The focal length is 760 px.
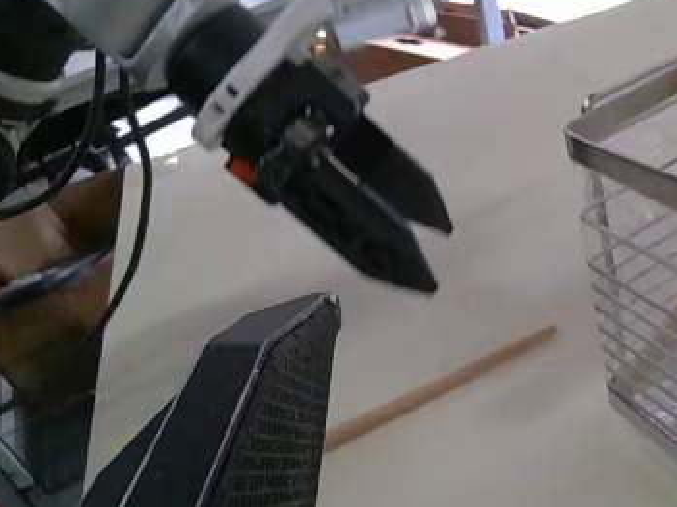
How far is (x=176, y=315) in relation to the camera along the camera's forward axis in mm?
483

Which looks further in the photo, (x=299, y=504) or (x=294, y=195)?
(x=294, y=195)

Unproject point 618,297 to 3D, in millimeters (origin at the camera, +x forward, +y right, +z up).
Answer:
(266, 102, -16)

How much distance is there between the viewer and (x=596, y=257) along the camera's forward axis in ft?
0.856

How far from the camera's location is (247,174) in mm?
324

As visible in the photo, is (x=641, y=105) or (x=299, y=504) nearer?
(x=299, y=504)

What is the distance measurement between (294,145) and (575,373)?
6.40 inches

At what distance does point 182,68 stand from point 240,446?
27.5cm

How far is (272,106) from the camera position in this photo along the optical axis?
0.308 metres

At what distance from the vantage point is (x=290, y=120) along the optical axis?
30.9 cm

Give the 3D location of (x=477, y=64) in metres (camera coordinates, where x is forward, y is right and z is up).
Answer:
(0.690, 0.127, 0.173)

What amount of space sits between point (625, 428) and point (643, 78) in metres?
0.145

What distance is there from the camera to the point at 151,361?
452mm

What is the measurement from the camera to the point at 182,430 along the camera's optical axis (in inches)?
2.73

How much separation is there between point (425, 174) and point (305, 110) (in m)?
0.081

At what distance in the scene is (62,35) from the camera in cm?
36.1

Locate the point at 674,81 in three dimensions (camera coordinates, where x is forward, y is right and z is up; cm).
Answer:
(24.9, 11.4, 5.9)

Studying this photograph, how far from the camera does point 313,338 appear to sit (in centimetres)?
9.4

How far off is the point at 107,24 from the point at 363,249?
13.4 cm

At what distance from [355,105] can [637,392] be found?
0.553 ft
